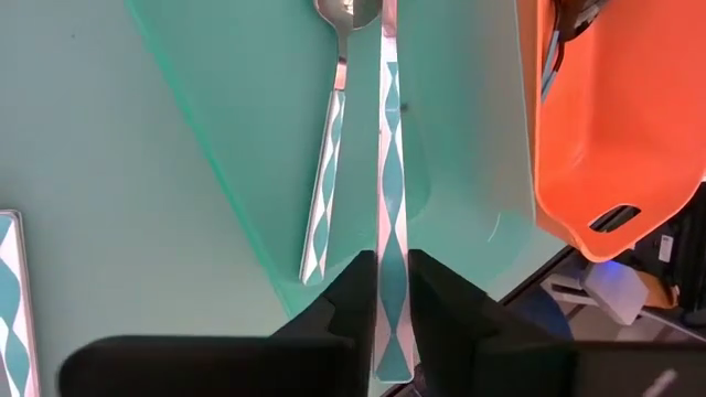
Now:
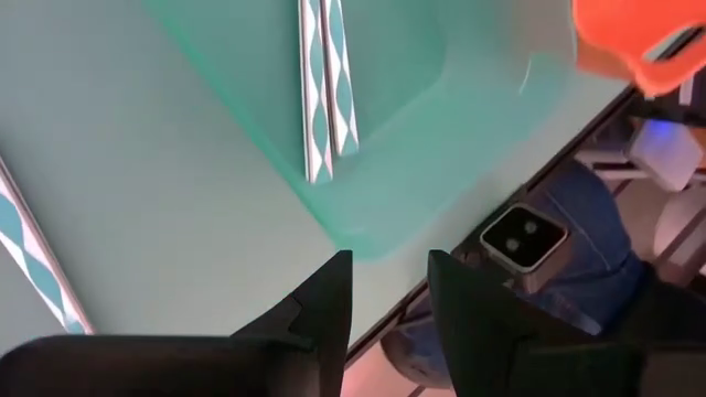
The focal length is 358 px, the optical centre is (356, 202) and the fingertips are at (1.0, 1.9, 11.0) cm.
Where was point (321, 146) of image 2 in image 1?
[319, 249]
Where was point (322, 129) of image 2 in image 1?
[323, 236]
